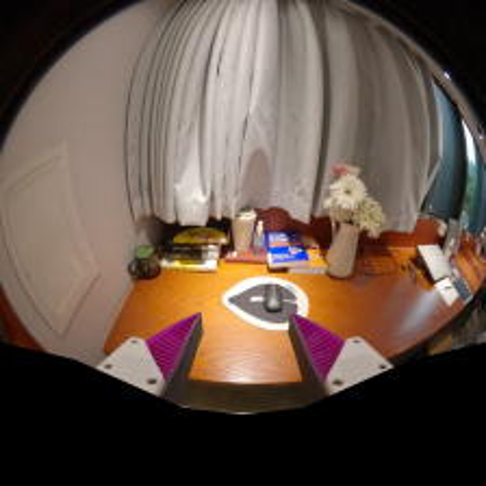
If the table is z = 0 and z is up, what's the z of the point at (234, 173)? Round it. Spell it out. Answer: thirty-four centimetres
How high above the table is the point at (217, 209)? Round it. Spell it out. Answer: twenty-two centimetres
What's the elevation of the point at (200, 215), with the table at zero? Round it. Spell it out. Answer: twenty-two centimetres
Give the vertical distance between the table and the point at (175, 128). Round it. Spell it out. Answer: forty-nine centimetres
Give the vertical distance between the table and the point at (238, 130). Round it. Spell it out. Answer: forty-seven centimetres
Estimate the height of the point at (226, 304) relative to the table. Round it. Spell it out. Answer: zero centimetres
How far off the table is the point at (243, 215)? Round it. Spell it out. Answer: eighteen centimetres
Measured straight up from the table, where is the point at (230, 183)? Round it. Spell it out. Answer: thirty-one centimetres
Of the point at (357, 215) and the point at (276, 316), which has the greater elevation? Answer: the point at (357, 215)
